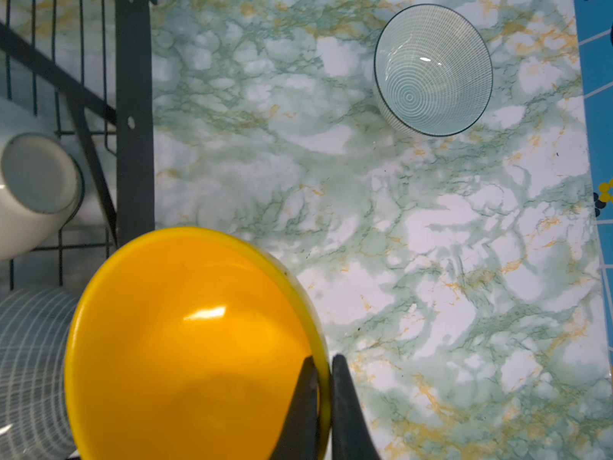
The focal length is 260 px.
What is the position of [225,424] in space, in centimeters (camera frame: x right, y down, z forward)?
(-4.0, 8.9, 12.9)

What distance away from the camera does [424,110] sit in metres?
0.274

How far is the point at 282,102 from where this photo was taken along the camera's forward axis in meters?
0.269

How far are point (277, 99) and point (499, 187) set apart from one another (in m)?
0.268

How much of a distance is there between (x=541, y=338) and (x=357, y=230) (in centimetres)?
24.7

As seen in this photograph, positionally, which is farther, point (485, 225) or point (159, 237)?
point (485, 225)

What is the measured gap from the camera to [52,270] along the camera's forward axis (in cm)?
23.5

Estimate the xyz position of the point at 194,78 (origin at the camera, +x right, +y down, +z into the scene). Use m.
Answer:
(-0.113, -0.143, 0.260)

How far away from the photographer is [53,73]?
0.471 ft

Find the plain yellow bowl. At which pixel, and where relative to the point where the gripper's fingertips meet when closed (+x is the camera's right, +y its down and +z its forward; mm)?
(186, 346), offset (-67, 8, 42)

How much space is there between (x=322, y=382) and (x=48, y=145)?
224 millimetres

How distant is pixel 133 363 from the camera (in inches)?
5.04

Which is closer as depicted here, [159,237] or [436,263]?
[159,237]

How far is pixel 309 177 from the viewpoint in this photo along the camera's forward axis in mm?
270

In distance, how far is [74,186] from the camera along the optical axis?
0.198 meters

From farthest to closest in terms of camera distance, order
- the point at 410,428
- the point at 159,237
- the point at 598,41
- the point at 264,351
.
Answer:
the point at 598,41, the point at 410,428, the point at 264,351, the point at 159,237

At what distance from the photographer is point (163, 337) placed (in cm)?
13.6

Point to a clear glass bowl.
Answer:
(433, 72)

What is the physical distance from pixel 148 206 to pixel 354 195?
0.635 ft
